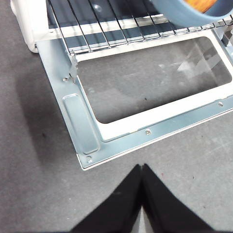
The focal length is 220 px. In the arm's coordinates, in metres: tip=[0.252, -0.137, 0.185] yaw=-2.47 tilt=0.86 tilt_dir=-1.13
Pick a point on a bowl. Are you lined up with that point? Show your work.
Bowl: pixel (187, 12)
Spot straight below the gripper: (107, 202)
Gap right in the image ~ 0.052 m
Gap up in the image ~ 0.170 m
Image right, in the arm's axes = (cos(yaw), sin(yaw)) = (cos(-2.47), sin(-2.47)) = (-0.783, -0.622)
Image up, in the arm's axes = (-sin(yaw), cos(yaw)) = (0.622, -0.783)
Move = gap right * image right + gap up * image up = 0.052 * (-0.783, -0.622) + 0.170 * (0.622, -0.783) = (0.065, -0.165) m
Goal = tip + move = (0.252, -0.137) + (0.065, -0.165) = (0.317, -0.302) m
Distance to move = sqrt(0.065**2 + (-0.165)**2) = 0.177 m
Lined up (within 0.02 m)? 0.177 >= 0.02, so no
